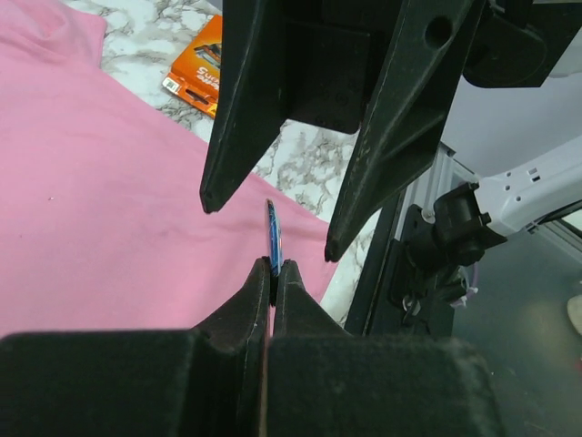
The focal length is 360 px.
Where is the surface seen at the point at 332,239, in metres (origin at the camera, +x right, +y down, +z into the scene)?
(0.013, 0.006, 0.122)

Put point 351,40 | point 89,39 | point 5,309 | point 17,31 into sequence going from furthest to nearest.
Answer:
point 89,39
point 17,31
point 5,309
point 351,40

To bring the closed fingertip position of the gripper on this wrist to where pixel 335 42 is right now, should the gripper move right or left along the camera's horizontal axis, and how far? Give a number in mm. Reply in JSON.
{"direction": "right", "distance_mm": 25}

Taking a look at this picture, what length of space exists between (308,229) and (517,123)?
47.5 cm

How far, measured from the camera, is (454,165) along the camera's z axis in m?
0.737

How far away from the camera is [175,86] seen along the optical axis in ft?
1.630

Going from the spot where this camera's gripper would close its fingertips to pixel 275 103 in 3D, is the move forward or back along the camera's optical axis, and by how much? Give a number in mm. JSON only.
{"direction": "forward", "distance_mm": 19}

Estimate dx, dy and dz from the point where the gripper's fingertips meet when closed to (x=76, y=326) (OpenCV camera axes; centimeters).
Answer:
(-19.1, 7.6, 17.2)

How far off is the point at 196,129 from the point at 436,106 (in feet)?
1.326

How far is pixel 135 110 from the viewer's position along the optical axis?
0.460 m

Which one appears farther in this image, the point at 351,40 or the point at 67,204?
the point at 67,204

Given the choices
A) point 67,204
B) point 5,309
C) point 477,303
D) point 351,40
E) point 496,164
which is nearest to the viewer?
point 351,40

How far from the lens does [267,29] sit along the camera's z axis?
140 mm

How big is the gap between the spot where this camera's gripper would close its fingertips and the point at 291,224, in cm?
33.3

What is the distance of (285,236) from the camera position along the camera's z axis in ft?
1.539

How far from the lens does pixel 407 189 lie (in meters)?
0.633

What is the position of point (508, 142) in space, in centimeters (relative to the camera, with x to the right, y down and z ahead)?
(42.2, -15.7, 69.1)

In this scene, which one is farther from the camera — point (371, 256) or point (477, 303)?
point (477, 303)

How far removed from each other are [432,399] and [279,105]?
0.529 feet

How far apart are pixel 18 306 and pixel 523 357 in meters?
0.664

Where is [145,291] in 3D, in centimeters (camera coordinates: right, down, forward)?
(-15.0, 7.0, 36.1)

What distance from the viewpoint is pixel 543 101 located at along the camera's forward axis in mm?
616

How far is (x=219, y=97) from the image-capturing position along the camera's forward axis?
138 millimetres

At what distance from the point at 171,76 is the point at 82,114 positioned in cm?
13.5

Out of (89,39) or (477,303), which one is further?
(477,303)

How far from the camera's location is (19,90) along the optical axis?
0.404 meters

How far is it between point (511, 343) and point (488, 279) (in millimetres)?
107
